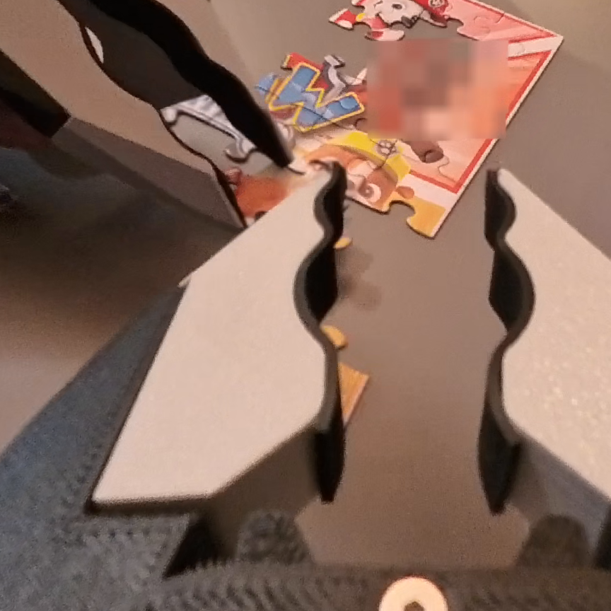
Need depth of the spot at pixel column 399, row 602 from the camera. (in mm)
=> 55 mm
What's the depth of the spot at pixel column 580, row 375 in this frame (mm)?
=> 74 mm
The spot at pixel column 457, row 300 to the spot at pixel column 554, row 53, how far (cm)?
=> 16.9 cm
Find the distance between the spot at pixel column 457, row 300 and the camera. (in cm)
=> 21.5 cm
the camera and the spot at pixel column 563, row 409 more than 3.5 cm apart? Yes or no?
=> yes
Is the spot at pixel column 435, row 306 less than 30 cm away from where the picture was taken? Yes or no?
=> yes
